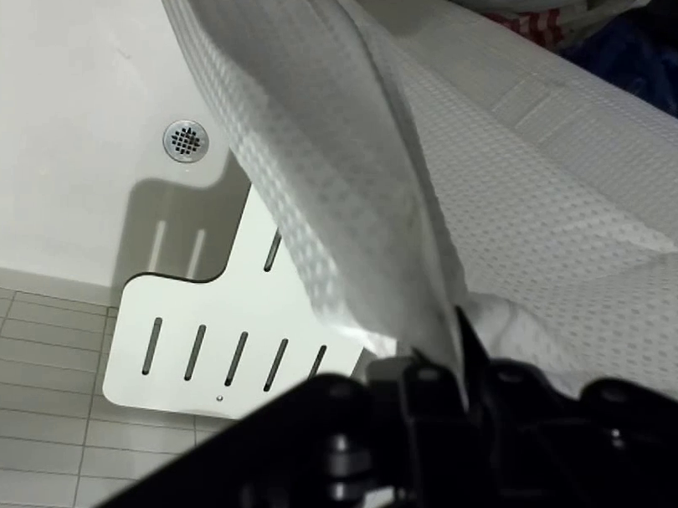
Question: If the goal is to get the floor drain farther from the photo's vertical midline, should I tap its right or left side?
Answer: right

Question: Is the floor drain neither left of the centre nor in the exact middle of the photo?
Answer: no

